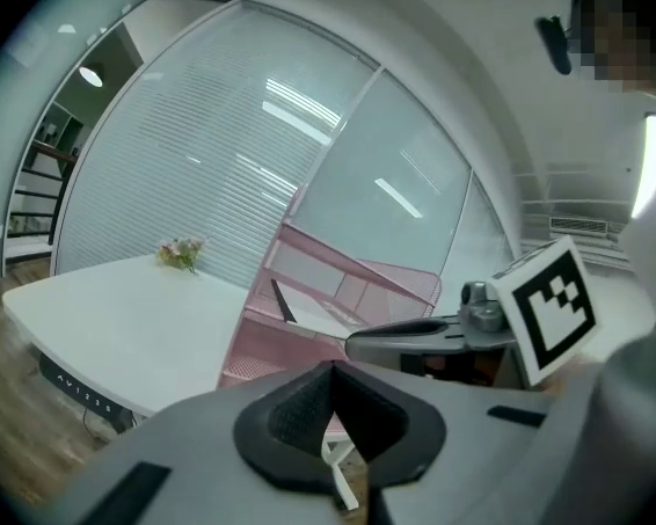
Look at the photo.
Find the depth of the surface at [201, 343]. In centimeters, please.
26.1cm
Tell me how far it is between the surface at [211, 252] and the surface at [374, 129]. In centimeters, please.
102.3cm
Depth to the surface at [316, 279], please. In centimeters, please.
81.2cm
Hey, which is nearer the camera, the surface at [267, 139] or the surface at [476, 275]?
the surface at [267, 139]
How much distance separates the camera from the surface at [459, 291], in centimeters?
127.4cm
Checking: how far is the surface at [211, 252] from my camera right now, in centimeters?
63.9cm
